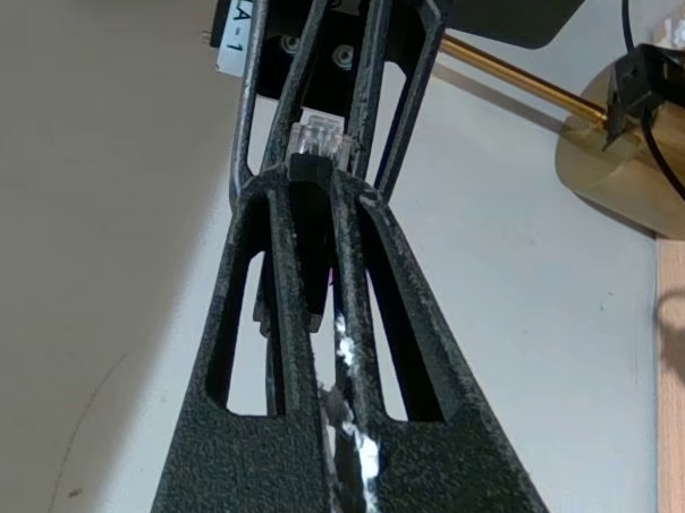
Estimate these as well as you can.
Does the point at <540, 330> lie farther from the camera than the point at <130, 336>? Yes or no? yes
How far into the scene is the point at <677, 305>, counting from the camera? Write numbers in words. twenty-six inches
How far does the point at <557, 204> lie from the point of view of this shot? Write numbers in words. twenty-six inches
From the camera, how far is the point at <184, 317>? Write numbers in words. eighteen inches
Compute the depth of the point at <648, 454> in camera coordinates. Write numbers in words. twenty-three inches
